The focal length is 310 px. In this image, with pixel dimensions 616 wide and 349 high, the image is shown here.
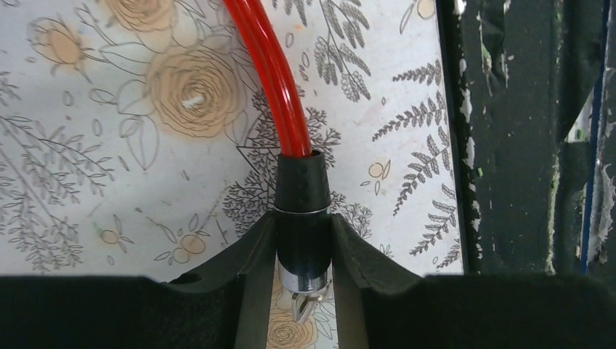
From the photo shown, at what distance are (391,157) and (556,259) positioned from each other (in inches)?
4.86

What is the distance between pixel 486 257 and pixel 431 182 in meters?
0.062

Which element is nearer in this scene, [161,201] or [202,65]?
[202,65]

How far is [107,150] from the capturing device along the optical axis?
0.142m

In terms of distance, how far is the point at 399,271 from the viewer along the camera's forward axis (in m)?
0.080

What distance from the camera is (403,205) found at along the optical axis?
0.532 ft

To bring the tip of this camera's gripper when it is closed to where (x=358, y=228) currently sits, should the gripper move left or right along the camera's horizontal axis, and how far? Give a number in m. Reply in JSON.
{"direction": "right", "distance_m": 0.028}

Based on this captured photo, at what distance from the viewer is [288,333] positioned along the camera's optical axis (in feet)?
0.627

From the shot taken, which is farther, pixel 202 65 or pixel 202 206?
pixel 202 206

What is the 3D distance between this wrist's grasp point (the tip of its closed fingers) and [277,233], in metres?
0.019

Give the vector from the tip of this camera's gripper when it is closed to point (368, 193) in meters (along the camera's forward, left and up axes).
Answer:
(0.009, -0.032, 0.011)

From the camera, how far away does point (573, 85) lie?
0.465 feet

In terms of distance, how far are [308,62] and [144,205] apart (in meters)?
0.105

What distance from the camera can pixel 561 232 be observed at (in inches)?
6.84

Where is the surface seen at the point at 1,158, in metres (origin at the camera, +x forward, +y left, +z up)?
(0.140, 0.140, 0.009)

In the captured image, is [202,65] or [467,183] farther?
[467,183]

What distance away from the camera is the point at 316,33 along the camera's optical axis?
0.424 ft

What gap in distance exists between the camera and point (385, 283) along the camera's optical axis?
0.070 meters

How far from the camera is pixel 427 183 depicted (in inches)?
6.24

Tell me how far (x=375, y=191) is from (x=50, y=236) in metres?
0.167

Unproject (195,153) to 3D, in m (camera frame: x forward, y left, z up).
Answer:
(0.145, 0.053, 0.011)

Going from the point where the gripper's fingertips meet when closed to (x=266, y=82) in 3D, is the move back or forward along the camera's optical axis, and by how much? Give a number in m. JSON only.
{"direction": "back", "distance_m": 0.030}

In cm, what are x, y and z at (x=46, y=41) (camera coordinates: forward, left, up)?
(12.4, 10.5, 5.5)

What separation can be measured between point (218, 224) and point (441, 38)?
13.6 centimetres

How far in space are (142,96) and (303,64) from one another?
0.233ft
